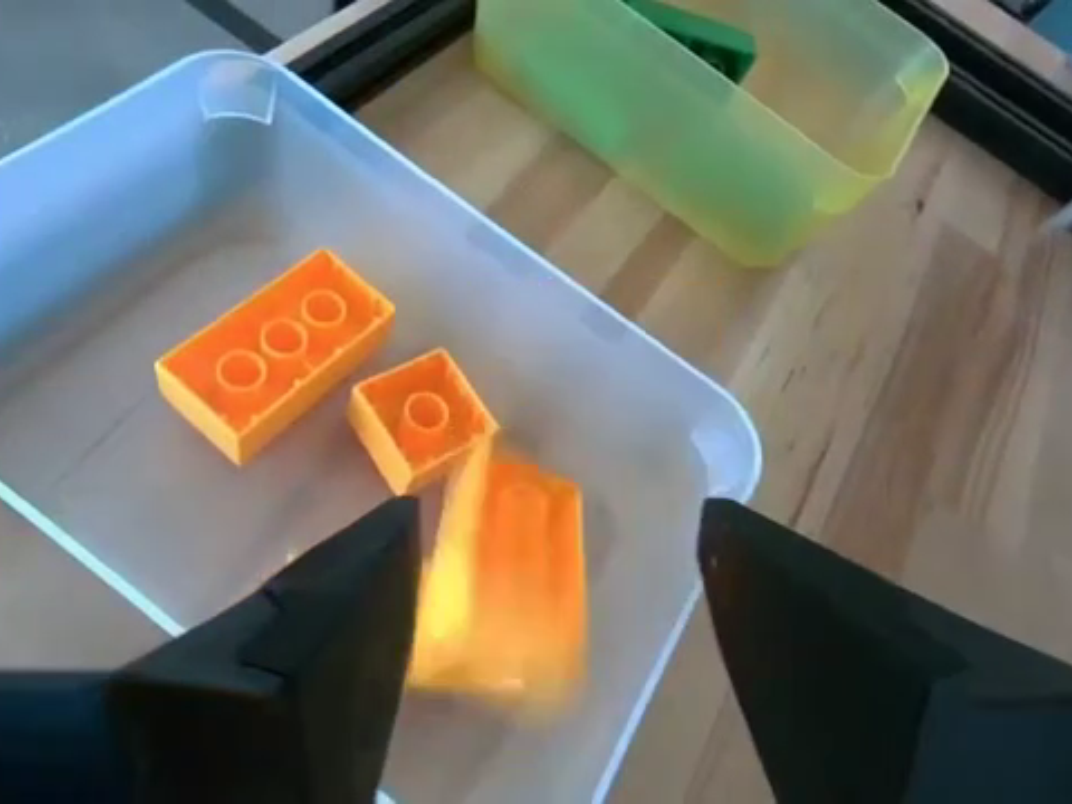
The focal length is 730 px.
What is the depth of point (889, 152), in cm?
28.2
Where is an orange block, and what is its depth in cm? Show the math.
Location: (257, 367)
Endpoints: (190, 420), (360, 279)
Apparent span = √((360 − 190)² + (420 − 279)²) = 221 px
Real span ≈ 6.4 cm
Distance = focal length × real span ÷ apparent span = 730 × 6.4 ÷ 221 = 21.1 cm
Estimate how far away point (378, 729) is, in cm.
8.4
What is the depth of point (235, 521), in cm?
20.2
